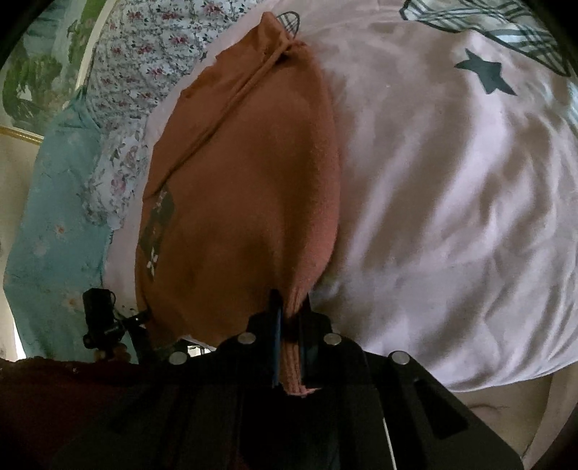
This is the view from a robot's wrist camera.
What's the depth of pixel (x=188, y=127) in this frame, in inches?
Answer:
It's 12.8 inches away.
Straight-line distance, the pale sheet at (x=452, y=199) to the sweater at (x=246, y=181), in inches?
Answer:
Roughly 6.1 inches in a straight line.
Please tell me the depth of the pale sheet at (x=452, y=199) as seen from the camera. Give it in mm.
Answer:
Somewhere near 73 millimetres.
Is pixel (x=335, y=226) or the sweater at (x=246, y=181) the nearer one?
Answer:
pixel (x=335, y=226)
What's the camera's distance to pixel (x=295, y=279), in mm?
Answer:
Its depth is about 116 millimetres.
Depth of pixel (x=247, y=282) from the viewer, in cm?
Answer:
Somewhere near 15.5 centimetres.
